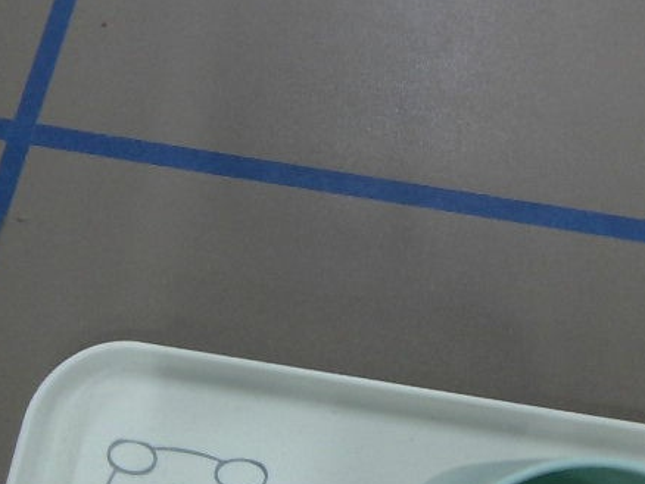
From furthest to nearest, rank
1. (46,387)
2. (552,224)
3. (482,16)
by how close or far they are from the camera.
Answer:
(482,16) → (552,224) → (46,387)

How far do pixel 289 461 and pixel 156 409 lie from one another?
2.13 inches

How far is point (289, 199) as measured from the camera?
0.938ft

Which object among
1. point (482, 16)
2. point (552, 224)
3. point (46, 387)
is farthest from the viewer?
point (482, 16)

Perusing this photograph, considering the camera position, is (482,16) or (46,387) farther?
(482,16)

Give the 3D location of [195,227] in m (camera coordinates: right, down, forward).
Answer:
(-0.053, -0.006, 0.283)

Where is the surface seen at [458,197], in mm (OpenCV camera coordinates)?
(57, -19, 285)

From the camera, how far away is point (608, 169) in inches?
11.33

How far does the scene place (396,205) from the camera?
0.28 metres

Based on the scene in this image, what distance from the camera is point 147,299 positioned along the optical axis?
0.28 meters

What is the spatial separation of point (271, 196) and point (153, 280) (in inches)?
2.33

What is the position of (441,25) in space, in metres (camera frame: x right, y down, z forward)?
(0.054, -0.098, 0.306)

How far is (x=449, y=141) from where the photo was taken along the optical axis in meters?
0.29

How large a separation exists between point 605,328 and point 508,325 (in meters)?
0.04

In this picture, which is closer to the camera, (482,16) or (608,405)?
(608,405)

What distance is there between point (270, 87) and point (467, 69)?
0.09m

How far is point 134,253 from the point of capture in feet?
0.92

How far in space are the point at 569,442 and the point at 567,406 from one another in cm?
1.4

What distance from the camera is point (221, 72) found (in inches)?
11.85

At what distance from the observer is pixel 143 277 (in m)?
0.28

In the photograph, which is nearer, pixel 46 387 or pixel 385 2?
pixel 46 387

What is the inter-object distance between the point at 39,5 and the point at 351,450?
9.40 inches

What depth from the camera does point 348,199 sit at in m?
0.29
